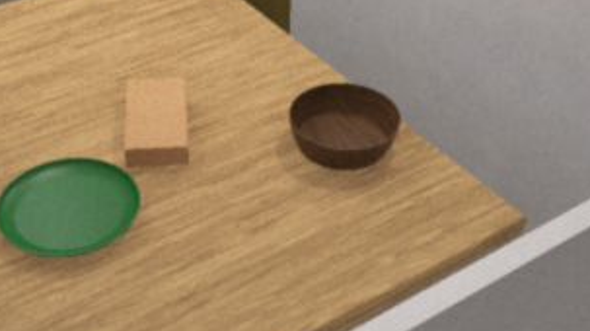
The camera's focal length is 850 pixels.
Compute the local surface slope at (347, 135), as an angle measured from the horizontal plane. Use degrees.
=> 0
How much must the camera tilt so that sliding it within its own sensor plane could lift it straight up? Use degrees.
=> 40
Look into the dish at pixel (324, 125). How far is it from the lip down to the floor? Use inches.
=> 1.5
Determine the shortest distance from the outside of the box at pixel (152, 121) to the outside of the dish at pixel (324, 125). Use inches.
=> 4.8
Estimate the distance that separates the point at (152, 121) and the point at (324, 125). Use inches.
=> 8.5
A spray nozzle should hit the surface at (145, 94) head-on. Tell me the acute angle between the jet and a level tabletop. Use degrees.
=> 90
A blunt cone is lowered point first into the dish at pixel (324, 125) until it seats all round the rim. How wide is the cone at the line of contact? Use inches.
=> 5.2
